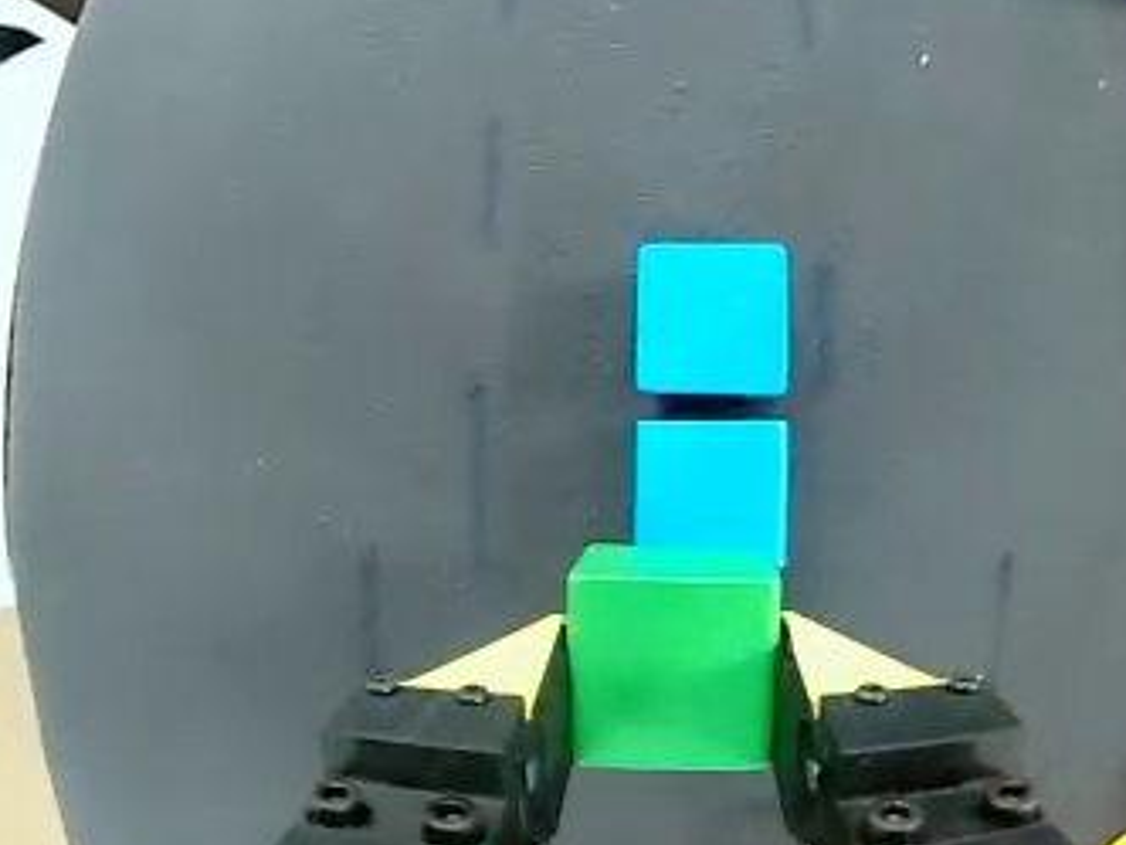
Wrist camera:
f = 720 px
How wide is the blue cube seen at (x=710, y=296) from the gripper's point of view?
A. 13 millimetres B. 19 millimetres C. 8 millimetres D. 30 millimetres
D
What distance separates the blue cube seen at (x=710, y=296) from the camera?
A. 79 millimetres B. 251 millimetres C. 141 millimetres D. 45 millimetres
C
